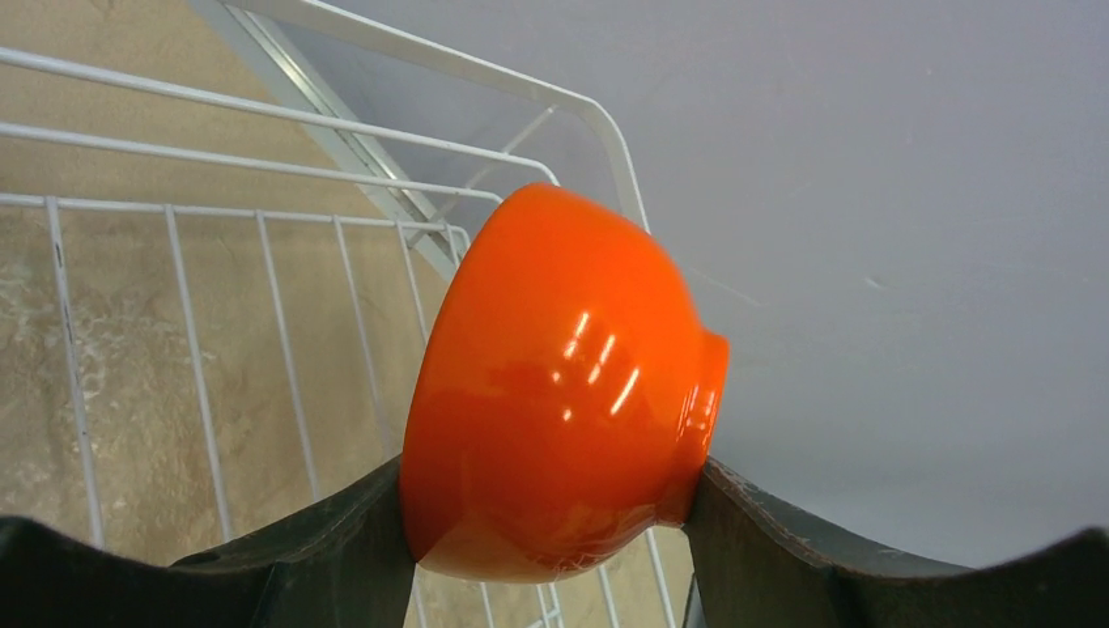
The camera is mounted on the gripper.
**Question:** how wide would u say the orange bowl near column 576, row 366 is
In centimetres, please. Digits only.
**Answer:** 6.4

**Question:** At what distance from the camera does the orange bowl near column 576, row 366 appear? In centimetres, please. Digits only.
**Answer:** 11.1

